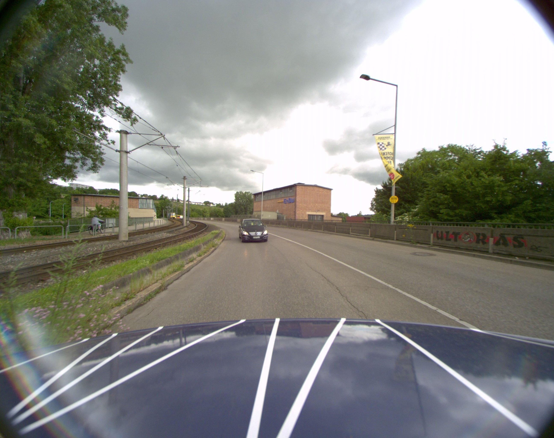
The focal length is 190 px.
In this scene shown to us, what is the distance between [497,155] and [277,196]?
1571 inches

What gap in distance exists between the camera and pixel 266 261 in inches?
302

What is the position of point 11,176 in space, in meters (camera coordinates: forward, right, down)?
(11.95, -16.37, -2.76)

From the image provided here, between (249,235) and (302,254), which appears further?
(249,235)

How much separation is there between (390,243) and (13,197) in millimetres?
23404

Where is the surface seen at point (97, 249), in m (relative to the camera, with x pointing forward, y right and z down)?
(9.48, -8.78, 1.38)

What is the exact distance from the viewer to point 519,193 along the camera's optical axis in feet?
41.7

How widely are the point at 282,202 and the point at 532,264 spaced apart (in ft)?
142

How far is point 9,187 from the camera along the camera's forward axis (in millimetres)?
12509

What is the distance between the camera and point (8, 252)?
868 cm

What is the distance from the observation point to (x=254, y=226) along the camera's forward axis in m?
14.6

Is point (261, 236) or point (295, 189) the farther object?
point (295, 189)

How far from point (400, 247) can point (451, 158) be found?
23.5 metres

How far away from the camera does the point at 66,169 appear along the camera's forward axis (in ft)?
47.3

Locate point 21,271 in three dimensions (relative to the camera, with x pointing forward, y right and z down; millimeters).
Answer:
(6169, -8137, 1599)

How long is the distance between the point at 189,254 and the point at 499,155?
1936 cm

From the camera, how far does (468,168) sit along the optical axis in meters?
13.8

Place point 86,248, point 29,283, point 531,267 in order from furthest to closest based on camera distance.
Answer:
point 86,248, point 531,267, point 29,283

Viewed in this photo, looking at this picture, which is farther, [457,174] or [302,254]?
[457,174]

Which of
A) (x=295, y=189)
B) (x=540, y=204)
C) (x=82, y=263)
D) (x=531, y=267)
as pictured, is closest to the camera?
(x=531, y=267)

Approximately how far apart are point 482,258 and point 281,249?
26.2 feet

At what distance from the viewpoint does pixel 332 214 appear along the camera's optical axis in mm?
48306

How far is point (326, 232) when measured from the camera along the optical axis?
59.6 feet
